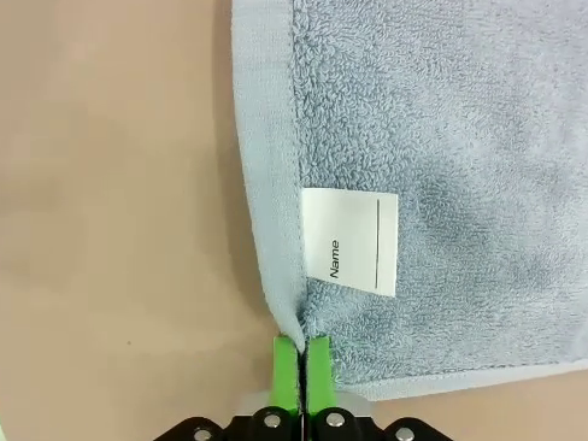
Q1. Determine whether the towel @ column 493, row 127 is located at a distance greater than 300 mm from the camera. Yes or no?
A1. No.

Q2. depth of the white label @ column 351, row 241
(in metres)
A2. 0.142

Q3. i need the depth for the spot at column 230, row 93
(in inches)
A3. 5.3

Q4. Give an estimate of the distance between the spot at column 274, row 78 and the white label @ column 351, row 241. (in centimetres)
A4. 5.8

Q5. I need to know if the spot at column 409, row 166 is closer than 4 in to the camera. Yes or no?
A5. No.

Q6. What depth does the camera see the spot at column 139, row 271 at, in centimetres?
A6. 14.7

